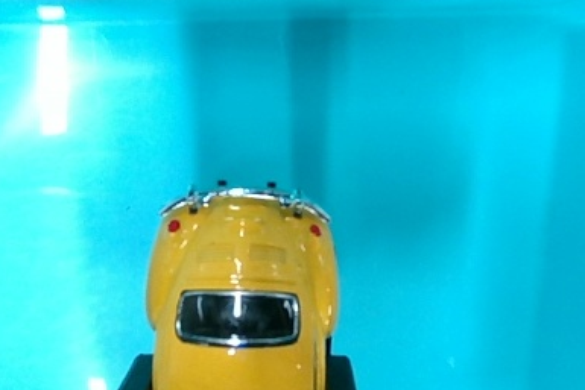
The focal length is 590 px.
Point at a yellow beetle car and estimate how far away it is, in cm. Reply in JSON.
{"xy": [240, 302], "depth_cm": 13.4}
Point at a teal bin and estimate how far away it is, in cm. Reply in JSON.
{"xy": [524, 144], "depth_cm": 23.1}
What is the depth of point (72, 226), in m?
0.21
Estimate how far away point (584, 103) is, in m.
0.22
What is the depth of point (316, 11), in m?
0.19
